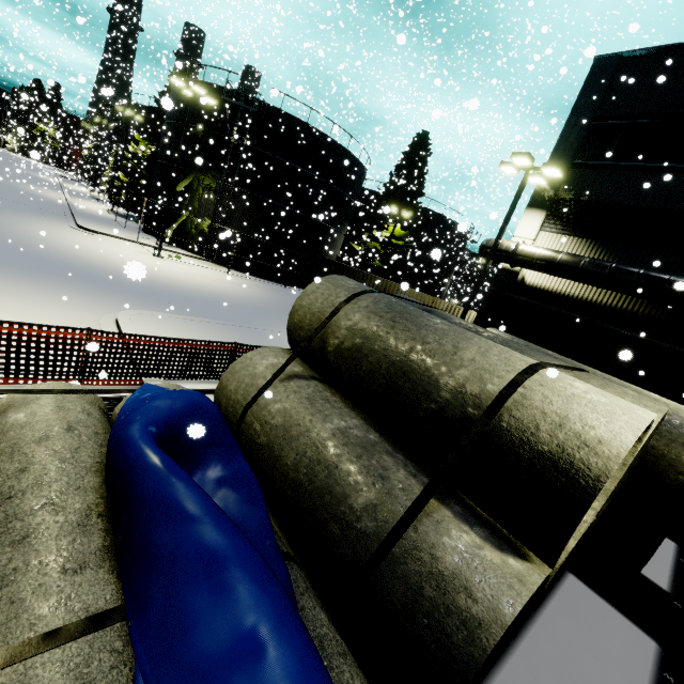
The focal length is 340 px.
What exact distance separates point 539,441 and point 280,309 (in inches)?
717

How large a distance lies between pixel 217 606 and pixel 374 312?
177 inches

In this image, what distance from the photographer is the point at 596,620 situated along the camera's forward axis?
5734 mm

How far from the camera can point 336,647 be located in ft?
7.32

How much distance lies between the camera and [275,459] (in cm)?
496

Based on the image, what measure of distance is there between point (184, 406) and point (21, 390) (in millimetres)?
1680

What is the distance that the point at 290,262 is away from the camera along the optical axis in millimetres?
29297

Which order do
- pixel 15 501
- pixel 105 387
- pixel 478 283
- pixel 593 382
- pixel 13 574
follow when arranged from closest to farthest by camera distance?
pixel 13 574 < pixel 15 501 < pixel 593 382 < pixel 105 387 < pixel 478 283

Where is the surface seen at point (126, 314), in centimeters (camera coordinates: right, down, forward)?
(-669, -85, 1062)

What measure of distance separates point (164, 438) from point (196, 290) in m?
16.5

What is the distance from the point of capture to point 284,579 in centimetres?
230

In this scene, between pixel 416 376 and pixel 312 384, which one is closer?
pixel 416 376

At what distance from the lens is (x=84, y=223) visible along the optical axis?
2305 centimetres

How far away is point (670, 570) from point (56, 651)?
11766 millimetres

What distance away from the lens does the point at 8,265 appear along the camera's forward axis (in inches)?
466

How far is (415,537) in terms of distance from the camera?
3586 mm

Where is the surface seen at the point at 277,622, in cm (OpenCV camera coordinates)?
(-33, 143, 175)

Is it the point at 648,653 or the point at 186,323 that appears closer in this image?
the point at 648,653

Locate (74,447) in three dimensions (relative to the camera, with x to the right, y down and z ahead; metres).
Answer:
(-2.30, 0.91, 2.94)

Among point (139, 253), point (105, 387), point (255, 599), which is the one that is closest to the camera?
point (255, 599)

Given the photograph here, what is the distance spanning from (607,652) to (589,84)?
18.9m

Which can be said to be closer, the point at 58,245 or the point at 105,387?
the point at 105,387

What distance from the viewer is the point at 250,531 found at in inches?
103
